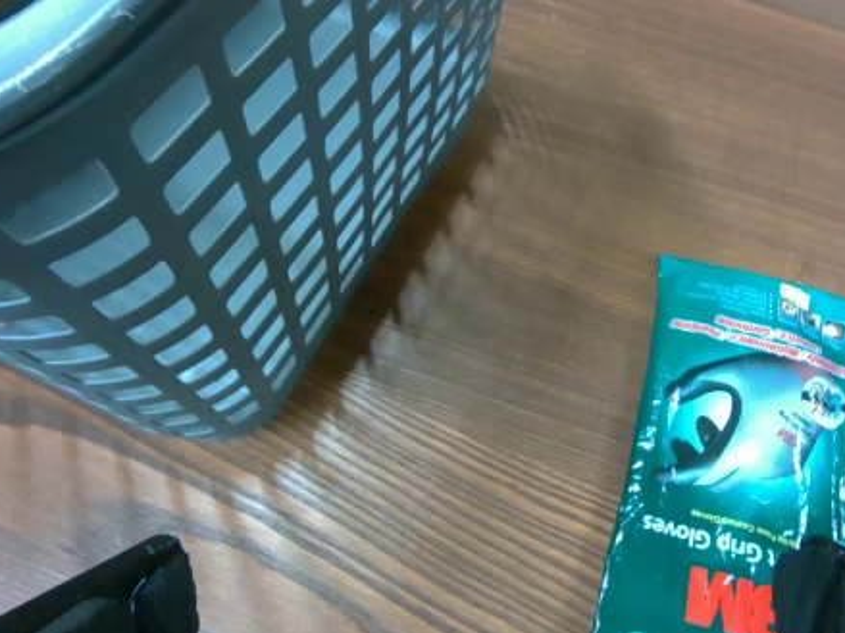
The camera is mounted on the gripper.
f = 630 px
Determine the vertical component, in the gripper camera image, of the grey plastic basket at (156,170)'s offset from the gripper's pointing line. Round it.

up: 4 centimetres

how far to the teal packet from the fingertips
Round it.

roughly 30 centimetres

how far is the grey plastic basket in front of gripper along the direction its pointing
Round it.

roughly 10 centimetres

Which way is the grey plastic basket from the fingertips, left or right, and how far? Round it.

left: 9 centimetres

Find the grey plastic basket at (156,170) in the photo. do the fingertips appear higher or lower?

lower

